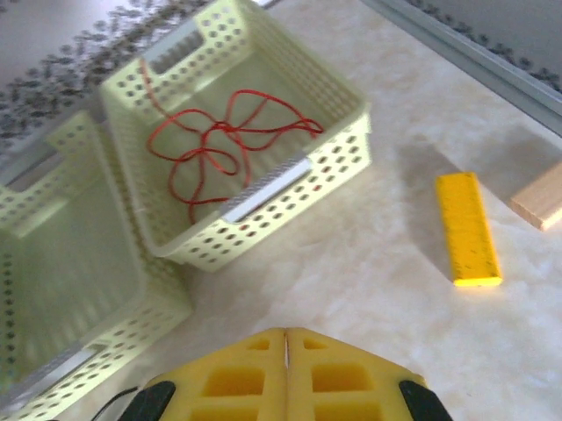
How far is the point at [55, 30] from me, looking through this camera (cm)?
About 46.1 cm.
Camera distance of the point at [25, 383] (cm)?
About 25.3 cm.
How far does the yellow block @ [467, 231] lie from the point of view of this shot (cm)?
About 25.9 cm.
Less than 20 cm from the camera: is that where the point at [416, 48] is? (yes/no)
No.
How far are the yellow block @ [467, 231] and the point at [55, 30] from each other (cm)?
About 55.4 cm.
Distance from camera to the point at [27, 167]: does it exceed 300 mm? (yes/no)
Yes.
